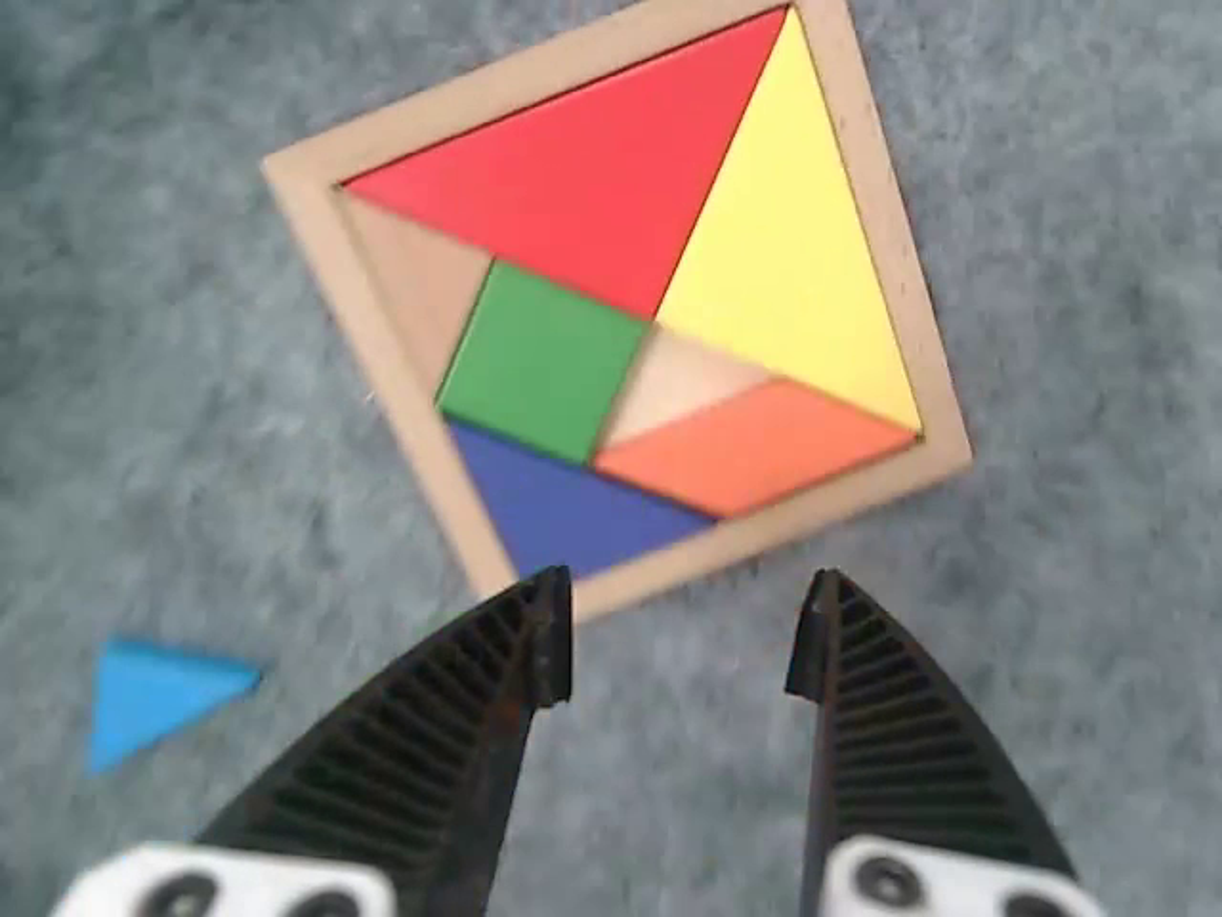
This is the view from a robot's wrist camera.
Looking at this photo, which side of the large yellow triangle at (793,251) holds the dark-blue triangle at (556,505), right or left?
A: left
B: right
A
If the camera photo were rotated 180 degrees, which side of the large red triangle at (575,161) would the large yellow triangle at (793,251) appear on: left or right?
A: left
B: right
A
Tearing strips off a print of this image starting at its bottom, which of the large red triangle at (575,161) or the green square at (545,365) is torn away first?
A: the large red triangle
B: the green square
B
